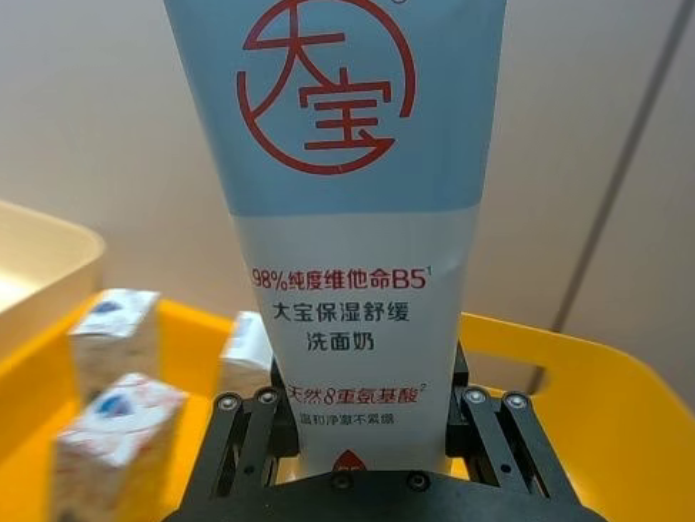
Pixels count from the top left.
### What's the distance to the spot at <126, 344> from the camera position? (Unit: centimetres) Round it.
33 centimetres.

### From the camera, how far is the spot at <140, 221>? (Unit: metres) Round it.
0.50 metres.

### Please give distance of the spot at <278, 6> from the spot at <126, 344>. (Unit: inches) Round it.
11 inches.

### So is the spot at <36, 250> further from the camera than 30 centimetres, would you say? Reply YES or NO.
YES.

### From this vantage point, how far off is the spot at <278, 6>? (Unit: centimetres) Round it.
9 centimetres.

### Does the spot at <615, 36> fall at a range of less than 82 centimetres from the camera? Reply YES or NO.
YES.

